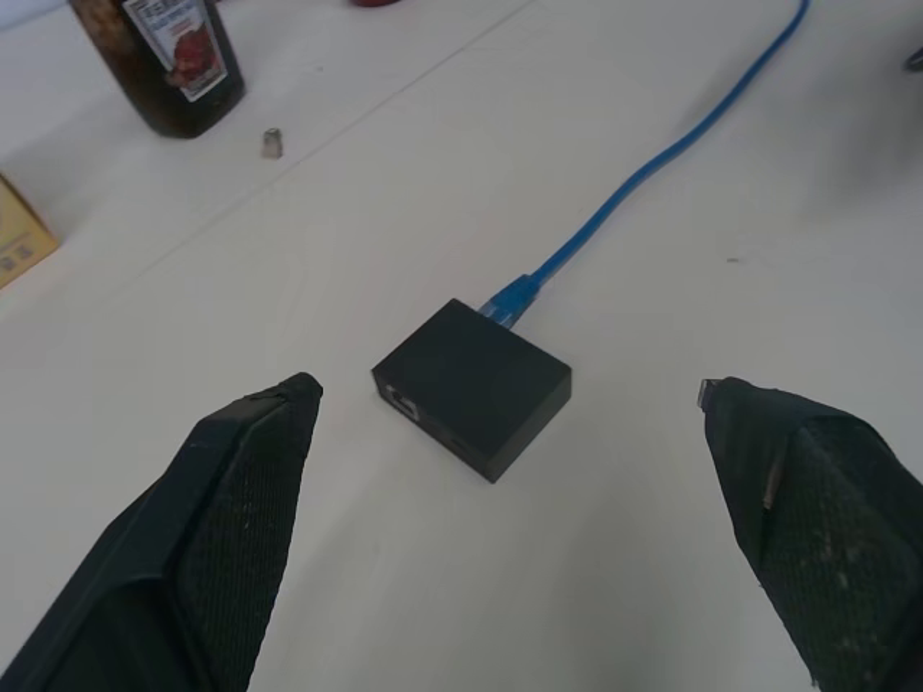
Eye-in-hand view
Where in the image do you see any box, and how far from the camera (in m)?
473,384, 0.19 m
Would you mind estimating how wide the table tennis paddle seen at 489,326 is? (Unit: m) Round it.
I can't tell, because I don't see any table tennis paddle.
